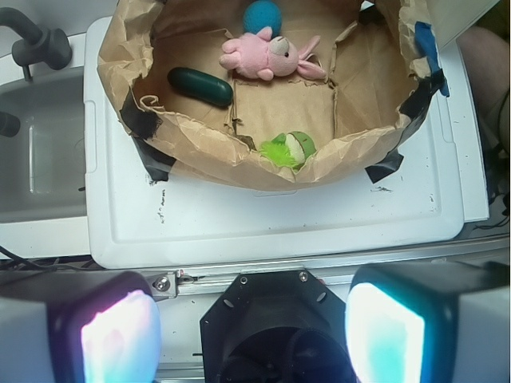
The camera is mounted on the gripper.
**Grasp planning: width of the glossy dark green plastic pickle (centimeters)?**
2.8

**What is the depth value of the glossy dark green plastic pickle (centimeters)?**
26.8

